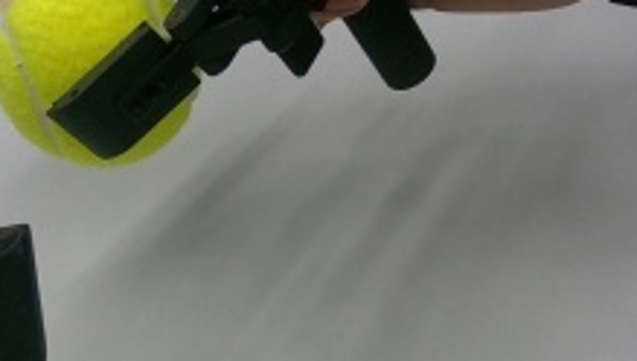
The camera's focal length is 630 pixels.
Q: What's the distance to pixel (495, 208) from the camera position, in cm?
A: 28.4 cm
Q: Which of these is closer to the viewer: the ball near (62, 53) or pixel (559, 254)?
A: The ball near (62, 53)
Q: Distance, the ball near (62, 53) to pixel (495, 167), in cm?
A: 20.4 cm
